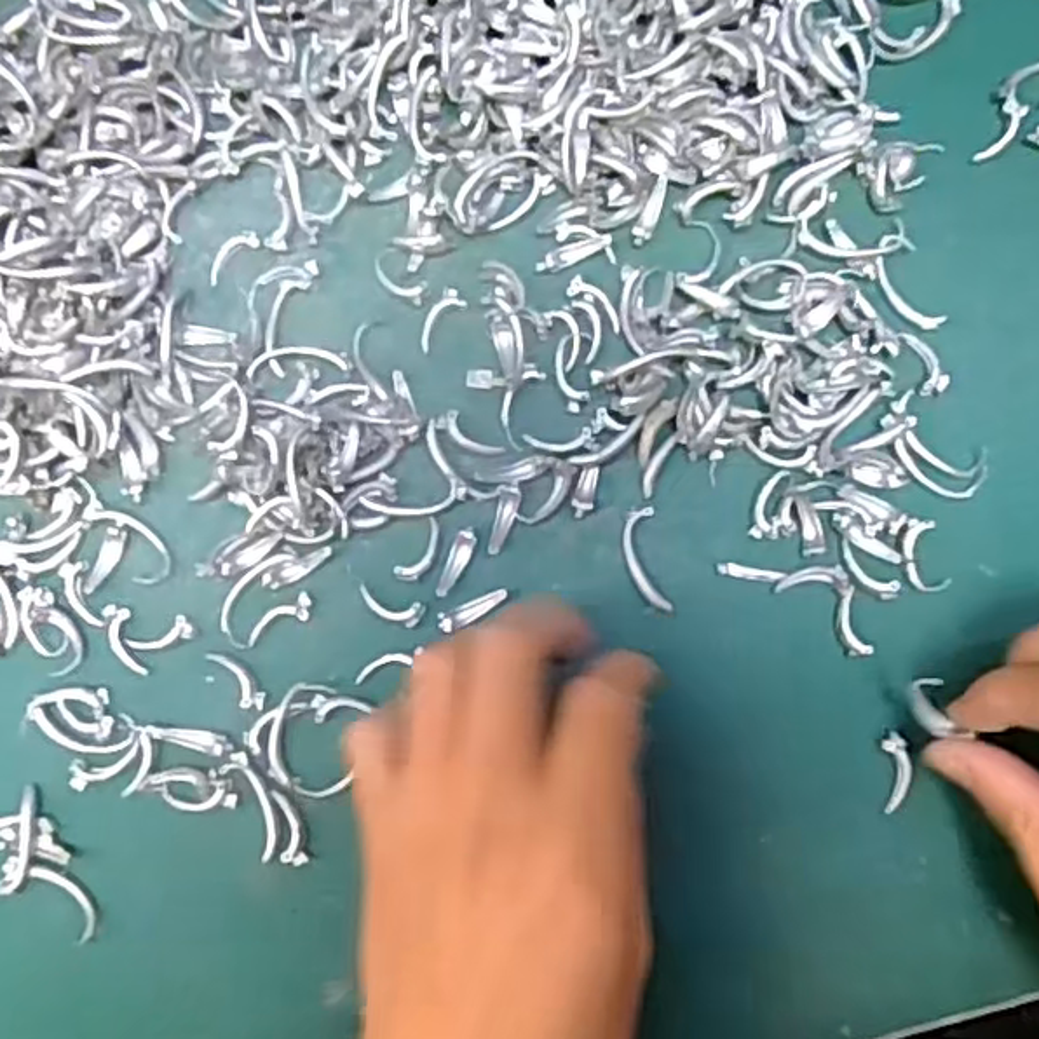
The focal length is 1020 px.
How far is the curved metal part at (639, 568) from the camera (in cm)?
28.5
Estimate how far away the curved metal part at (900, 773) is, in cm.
27.3
